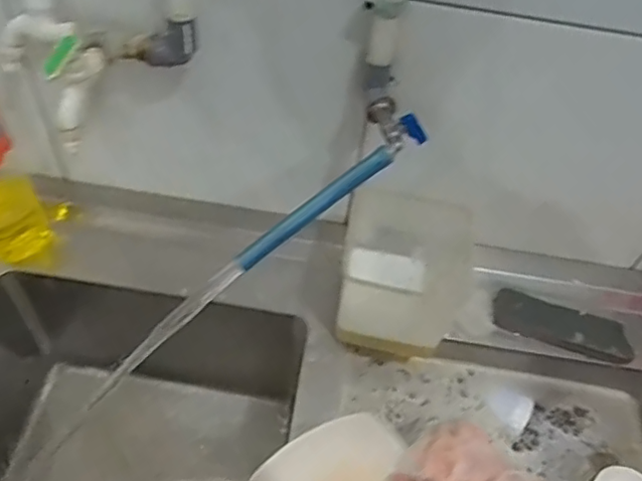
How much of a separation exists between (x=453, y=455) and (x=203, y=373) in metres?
0.511

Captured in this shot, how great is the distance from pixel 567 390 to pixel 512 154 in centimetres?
32.5

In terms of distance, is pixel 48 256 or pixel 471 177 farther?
pixel 48 256

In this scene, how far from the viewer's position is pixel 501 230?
0.899 metres

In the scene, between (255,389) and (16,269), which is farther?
(255,389)

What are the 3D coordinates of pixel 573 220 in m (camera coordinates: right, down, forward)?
(0.353, -0.028, 0.824)

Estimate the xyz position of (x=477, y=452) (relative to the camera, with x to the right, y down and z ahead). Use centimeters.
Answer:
(13.4, 18.1, 50.2)

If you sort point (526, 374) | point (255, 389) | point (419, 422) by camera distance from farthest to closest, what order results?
point (255, 389) → point (526, 374) → point (419, 422)

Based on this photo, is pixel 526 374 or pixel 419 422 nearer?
pixel 419 422

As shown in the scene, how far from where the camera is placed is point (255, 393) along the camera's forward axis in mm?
934

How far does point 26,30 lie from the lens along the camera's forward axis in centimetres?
61.7

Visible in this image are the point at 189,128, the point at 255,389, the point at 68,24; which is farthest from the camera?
the point at 255,389

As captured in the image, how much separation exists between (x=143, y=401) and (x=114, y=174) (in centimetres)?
33.5

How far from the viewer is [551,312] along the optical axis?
75.7 centimetres

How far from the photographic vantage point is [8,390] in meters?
0.855

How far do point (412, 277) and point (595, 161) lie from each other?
10.69 inches

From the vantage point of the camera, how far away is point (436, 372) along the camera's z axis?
780 mm

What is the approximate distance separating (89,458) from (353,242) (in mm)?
487

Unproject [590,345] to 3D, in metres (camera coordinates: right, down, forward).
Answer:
(0.339, 0.133, 0.741)

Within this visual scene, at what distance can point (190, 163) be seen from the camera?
0.734 metres

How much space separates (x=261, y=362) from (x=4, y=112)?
0.497 meters

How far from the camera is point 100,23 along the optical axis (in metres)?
0.609

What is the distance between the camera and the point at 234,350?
2.954 ft
